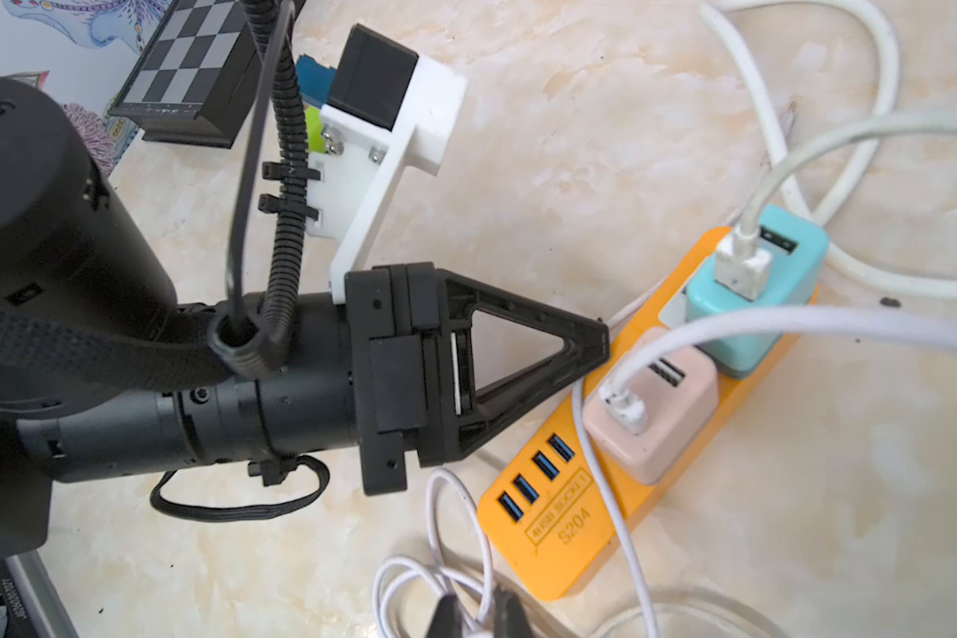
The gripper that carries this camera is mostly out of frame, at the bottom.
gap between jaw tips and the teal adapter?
140 mm

